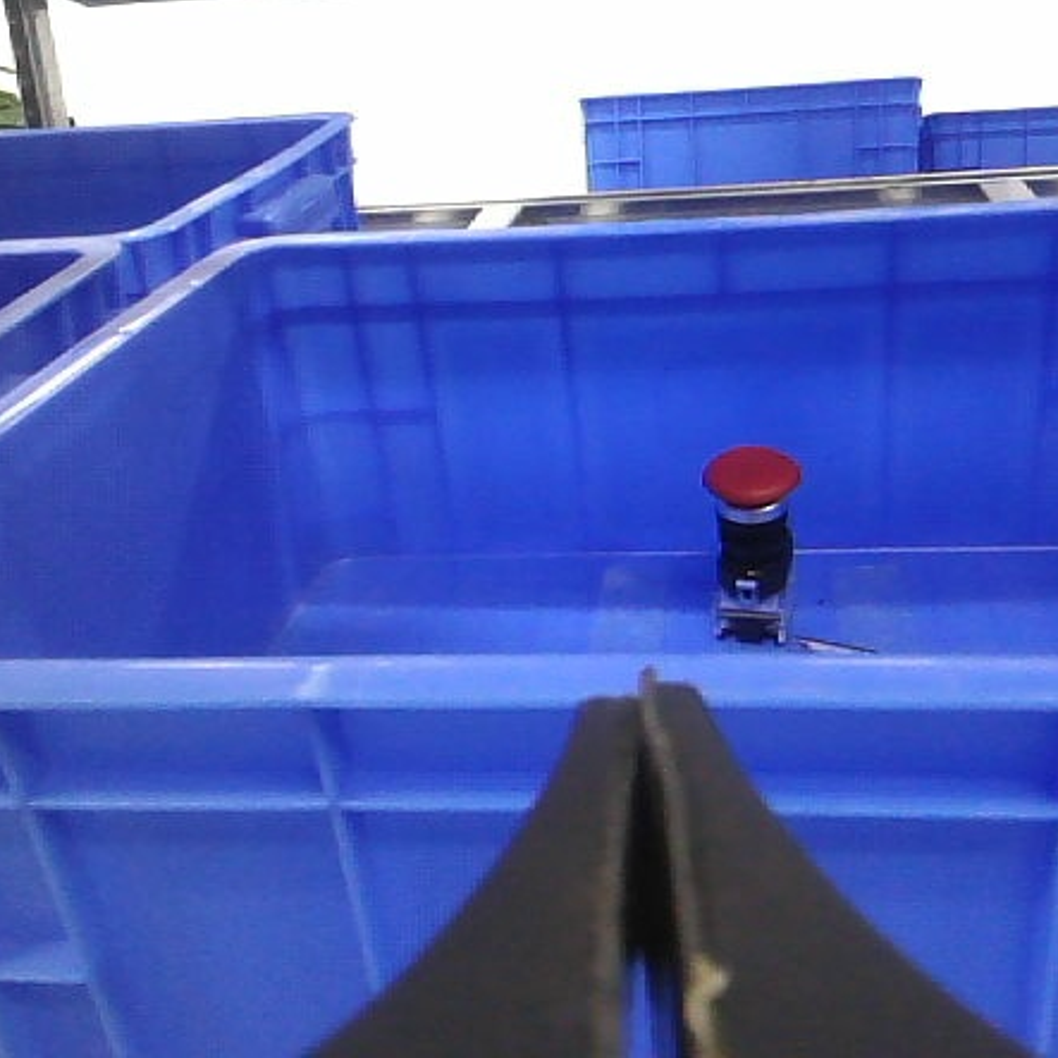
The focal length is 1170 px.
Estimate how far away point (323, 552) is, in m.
0.564
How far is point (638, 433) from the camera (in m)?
0.530
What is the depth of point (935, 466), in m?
0.523
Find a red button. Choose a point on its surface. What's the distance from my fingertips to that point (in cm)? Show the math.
Where the fingertips would meet: at (648, 780), depth ~ 11.7 cm
Red button: at (751, 474), depth ~ 46.7 cm
Ahead = object depth - fingertip depth = 46.7 - 11.7 = 35.0 cm
Right of the fingertips ~ 5.0 cm
Down from the fingertips ~ -2.5 cm
Straight-line distance = sqrt(ahead**2 + right**2 + down**2) = sqrt(35.0**2 + 5.0**2 + (-2.5)**2) = 35.4 cm
